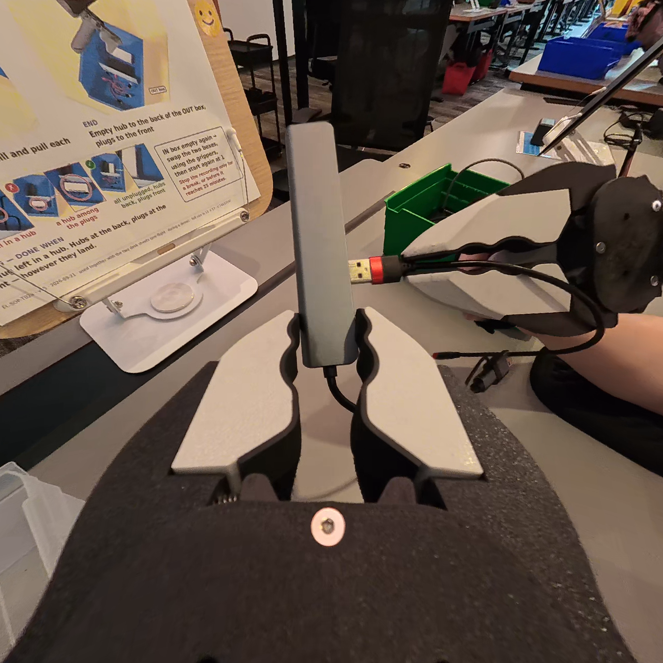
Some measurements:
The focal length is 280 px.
(1) Ranking the instruction sheet at <118, 151> and the grey hub at <317, 236> by distance from the camera, which comes out farther?
Solution: the instruction sheet
(2) Estimate how far from the lens the USB plug at <371, 271> is.
Solution: roughly 14.6 centimetres
(3) Please tell me the depth of the green bin at <405, 222> as seen from the camera.
Solution: roughly 44.4 centimetres
(4) For point <620, 285> and point <253, 100>, whose distance to the camera is larger?
Solution: point <253, 100>
(5) Checking: how far is point <58, 46> from my camera right now?
Solution: roughly 21.0 centimetres
